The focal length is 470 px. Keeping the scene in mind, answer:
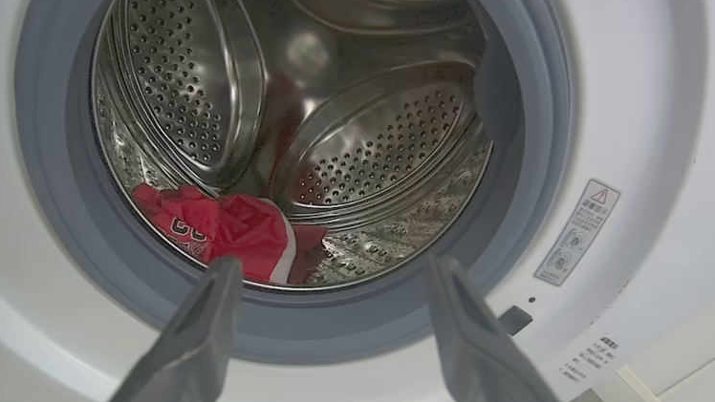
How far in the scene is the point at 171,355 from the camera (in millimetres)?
79

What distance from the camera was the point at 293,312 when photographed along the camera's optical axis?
409 millimetres

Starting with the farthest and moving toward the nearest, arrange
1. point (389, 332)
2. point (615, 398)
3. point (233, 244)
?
point (615, 398), point (233, 244), point (389, 332)

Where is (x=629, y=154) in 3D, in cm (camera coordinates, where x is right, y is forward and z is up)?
(17.3, 30.8, 2.9)

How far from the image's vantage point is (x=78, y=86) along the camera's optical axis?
0.976ft

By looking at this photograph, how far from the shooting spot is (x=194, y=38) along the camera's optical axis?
628 mm

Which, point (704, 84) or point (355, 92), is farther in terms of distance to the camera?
point (355, 92)

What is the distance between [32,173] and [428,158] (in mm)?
545

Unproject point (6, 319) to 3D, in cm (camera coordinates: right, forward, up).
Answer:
(-26.0, 33.1, -8.7)

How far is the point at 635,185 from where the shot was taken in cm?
31.8

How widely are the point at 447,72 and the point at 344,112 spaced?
15.2 cm

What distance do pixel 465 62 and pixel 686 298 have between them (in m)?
0.42

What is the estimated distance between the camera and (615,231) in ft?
1.10

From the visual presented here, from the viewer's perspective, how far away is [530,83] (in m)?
0.28

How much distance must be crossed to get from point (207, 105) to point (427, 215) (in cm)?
34.8

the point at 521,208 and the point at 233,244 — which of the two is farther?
the point at 233,244

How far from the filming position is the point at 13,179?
0.29 meters

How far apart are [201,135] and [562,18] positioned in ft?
1.76

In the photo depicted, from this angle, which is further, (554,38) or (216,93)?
(216,93)

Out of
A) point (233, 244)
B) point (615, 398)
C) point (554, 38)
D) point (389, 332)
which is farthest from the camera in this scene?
point (615, 398)

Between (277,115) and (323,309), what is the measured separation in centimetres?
35.0

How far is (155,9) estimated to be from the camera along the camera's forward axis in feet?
2.02

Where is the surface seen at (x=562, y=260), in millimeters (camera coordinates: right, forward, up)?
(149, 346, -44)
